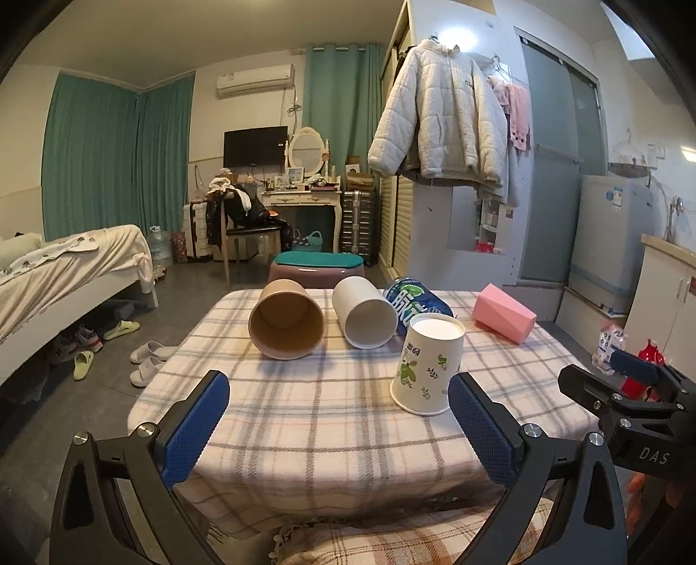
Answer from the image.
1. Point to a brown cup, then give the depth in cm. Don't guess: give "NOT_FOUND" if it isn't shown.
(x=286, y=320), 36.3 cm
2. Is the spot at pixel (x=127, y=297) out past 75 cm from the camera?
yep
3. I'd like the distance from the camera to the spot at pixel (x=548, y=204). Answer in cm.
about 120.4 cm
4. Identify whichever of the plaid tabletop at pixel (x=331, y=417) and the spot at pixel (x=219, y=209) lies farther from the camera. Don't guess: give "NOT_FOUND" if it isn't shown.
the spot at pixel (x=219, y=209)
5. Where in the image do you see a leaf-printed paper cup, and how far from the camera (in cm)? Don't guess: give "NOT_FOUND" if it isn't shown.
(x=429, y=364), 21.7 cm
